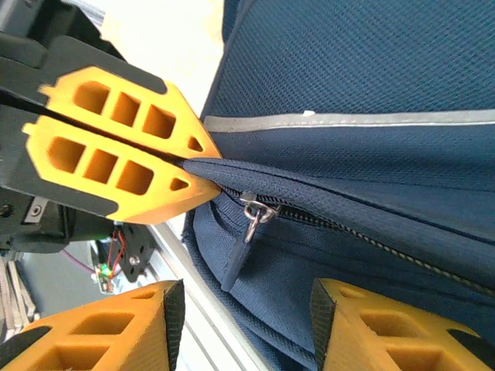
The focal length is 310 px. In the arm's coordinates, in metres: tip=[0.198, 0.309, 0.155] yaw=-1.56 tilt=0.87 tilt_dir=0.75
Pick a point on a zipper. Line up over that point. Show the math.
Zipper: at (264, 202)
Where the gripper would land: (285, 283)
Gap right in the picture ≈ 0.005 m, ignoring height (the point only appears left of the landing spot because of the viewpoint)
Gap up in the picture ≈ 0.028 m
Picture right, in the arm's axes = (cos(yaw), sin(yaw)) = (cos(-1.56), sin(-1.56)) = (0.011, -1.000)
Picture up, in the arm's axes = (-sin(yaw), cos(yaw)) = (1.000, 0.011)
Move = gap right · picture right + gap up · picture up = 0.005 · (0.011, -1.000) + 0.028 · (1.000, 0.011) = (0.028, -0.005) m
Target = tip + move = (0.198, 0.309) + (0.028, -0.005) = (0.226, 0.304) m
Length of the move = √(0.028² + (-0.005)²) = 0.028 m
Lined up to begin with (within 0.02 m)? 0.028 ≥ 0.02, so no
